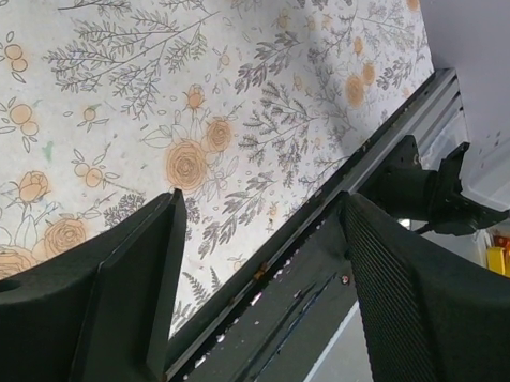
how far to the cloth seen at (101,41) from the fingertips
No need to be exact. Use a full sentence.

The gap from the gripper tips to the cloth is around 21 centimeters.

